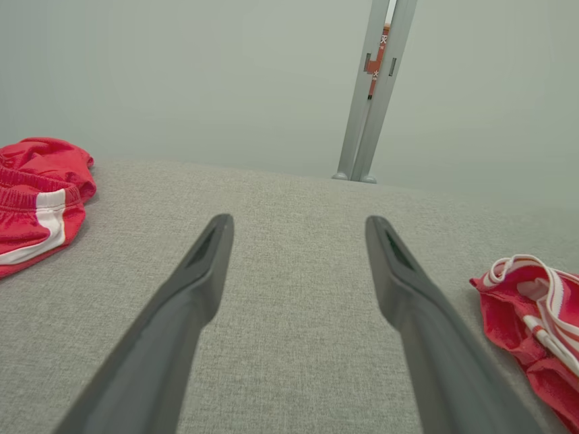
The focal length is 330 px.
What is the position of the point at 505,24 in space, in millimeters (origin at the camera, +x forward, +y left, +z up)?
(608, -411, 367)

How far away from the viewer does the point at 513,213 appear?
16.74 inches

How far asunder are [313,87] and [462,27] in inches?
11.93

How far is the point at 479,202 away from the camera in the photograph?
0.444 meters

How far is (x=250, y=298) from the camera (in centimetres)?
24.5

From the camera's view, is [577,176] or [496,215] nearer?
[496,215]

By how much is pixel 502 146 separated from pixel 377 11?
0.416 m

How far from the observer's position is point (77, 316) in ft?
0.715

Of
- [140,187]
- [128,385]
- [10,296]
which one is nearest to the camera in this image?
[128,385]

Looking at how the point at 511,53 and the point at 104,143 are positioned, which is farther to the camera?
the point at 104,143

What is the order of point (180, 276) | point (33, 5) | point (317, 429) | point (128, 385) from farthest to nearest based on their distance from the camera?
point (33, 5), point (317, 429), point (180, 276), point (128, 385)

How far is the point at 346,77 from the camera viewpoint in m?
0.661

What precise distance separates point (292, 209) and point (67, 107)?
2.044 feet

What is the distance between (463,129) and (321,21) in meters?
0.383

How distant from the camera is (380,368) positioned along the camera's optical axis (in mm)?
211

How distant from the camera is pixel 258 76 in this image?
0.657 meters

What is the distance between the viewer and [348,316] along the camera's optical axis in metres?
0.242

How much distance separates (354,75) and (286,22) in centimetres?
16.5

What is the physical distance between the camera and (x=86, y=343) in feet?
0.666

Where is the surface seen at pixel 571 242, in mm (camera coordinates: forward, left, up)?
(375, -326, -30)

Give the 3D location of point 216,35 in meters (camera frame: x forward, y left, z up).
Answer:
(0.616, 0.140, 0.348)

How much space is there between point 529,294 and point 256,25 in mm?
609

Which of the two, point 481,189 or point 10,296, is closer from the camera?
point 10,296
